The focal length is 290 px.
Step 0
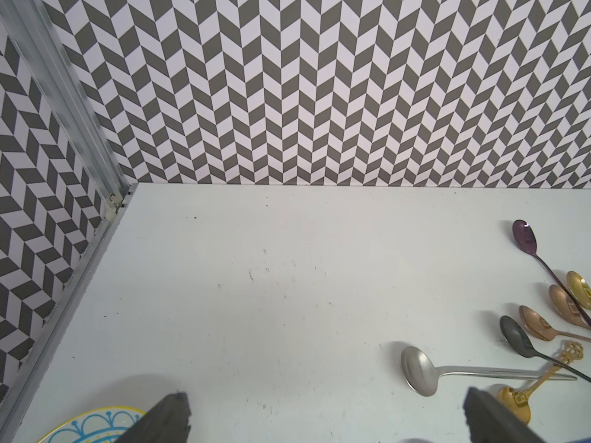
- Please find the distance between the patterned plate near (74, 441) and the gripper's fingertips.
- 29.7 cm.
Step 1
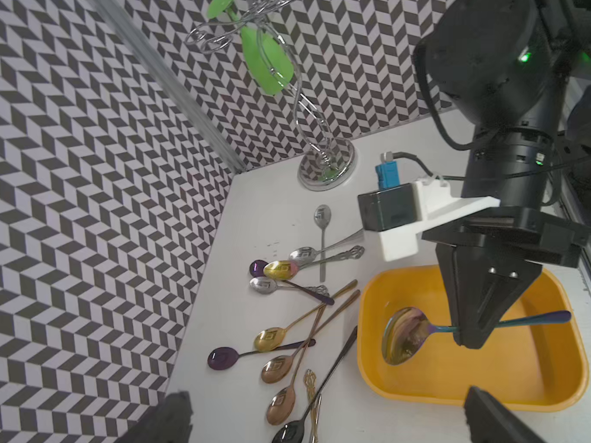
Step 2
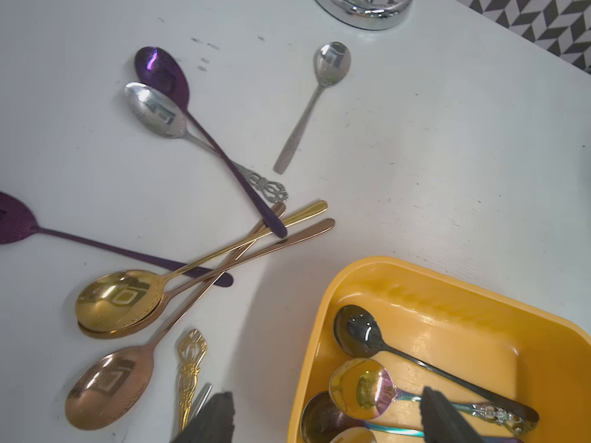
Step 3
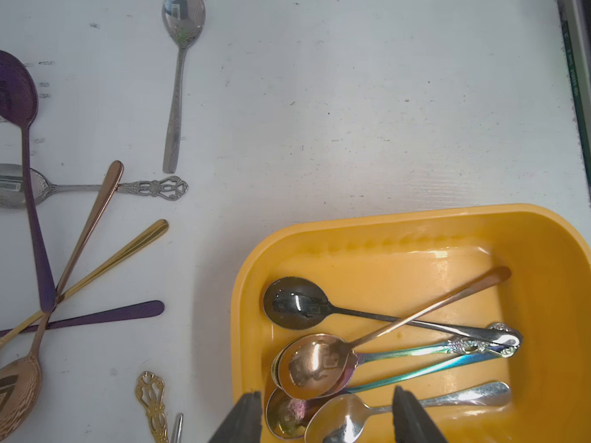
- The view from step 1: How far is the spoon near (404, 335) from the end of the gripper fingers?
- 15.6 cm.
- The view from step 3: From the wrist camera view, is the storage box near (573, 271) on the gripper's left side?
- No.
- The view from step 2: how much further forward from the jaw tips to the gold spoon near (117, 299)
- 10.9 cm.
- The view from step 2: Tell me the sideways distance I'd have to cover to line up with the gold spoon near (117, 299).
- Left 14.2 cm.
